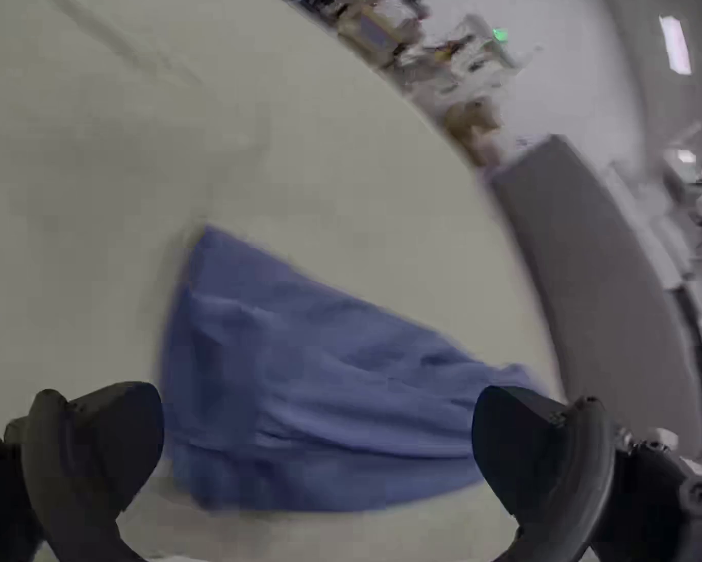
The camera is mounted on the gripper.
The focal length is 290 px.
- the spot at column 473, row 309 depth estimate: 418 mm
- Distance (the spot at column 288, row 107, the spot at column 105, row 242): 296 mm
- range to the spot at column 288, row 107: 327 mm
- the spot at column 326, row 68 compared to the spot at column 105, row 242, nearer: the spot at column 105, row 242
